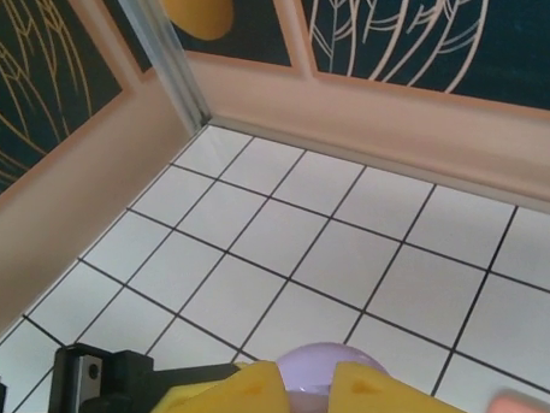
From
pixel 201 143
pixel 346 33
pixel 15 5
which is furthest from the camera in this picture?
pixel 201 143

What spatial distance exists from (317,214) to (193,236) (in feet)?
0.564

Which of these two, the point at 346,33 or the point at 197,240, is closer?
the point at 346,33

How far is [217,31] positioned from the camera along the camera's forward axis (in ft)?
2.267

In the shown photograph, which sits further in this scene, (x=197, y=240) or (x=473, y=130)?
(x=197, y=240)

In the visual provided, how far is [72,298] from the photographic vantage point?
0.639 m

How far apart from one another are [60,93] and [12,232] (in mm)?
204

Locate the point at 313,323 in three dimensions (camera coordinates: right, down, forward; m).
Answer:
(0.042, 0.128, 0.515)

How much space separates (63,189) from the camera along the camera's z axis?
71.2 cm

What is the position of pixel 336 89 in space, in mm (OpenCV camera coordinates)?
(82, -155, 634)

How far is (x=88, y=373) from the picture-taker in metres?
0.191

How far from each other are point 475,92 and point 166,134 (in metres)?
0.522

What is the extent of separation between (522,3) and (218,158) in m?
0.469

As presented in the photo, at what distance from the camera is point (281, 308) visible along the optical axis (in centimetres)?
53.9

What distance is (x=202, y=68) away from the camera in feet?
2.547

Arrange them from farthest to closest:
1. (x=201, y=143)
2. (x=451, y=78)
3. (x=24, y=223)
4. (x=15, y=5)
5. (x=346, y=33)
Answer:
(x=201, y=143)
(x=24, y=223)
(x=15, y=5)
(x=346, y=33)
(x=451, y=78)

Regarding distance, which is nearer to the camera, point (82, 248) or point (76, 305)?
point (76, 305)

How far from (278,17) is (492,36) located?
265mm

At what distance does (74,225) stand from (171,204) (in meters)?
0.155

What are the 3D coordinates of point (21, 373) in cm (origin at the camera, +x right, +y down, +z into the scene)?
(-30.6, 20.2, 58.0)

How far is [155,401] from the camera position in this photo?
169 mm

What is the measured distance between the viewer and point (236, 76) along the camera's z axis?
74.0 cm

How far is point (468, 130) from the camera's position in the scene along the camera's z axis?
551mm
